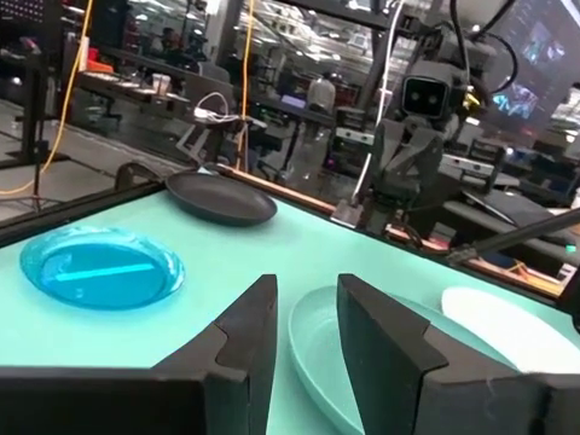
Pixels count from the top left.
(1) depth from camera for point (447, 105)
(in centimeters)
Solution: 41.2 centimeters
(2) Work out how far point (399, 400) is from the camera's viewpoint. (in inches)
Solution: 2.6 inches
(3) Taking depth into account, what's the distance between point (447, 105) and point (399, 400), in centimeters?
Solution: 40.1 centimeters
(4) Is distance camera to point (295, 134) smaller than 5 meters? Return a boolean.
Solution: true
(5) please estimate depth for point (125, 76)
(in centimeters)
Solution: 221.8 centimeters
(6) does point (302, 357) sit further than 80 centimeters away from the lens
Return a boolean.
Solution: false
